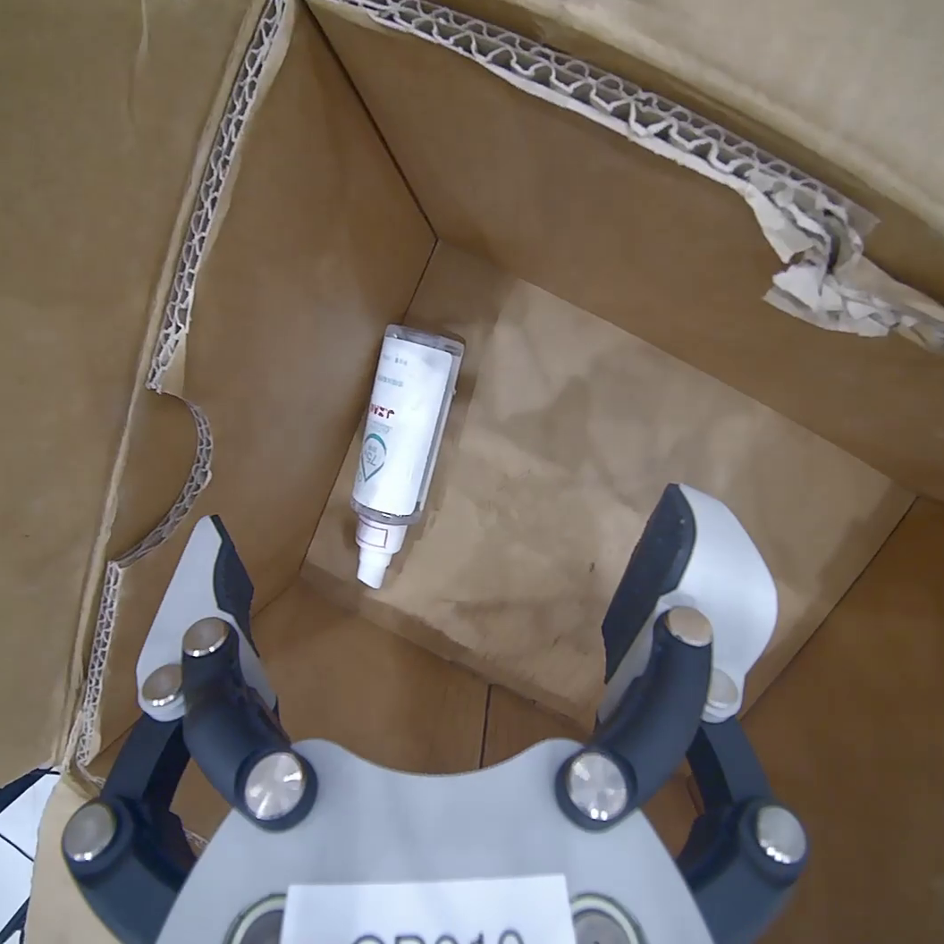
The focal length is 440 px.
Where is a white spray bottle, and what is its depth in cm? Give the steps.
Location: (401, 441)
Edge pixels: (359, 450), (434, 468)
Apparent size = √((434 - 359)² + (468 - 450)²) = 77 px
Real size ≈ 3.8 cm
Distance = focal length × real size / apparent size = 440 × 3.8 / 77 = 21.7 cm
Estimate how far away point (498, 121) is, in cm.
9.5
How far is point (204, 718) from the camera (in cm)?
6.8
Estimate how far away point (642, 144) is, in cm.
7.3
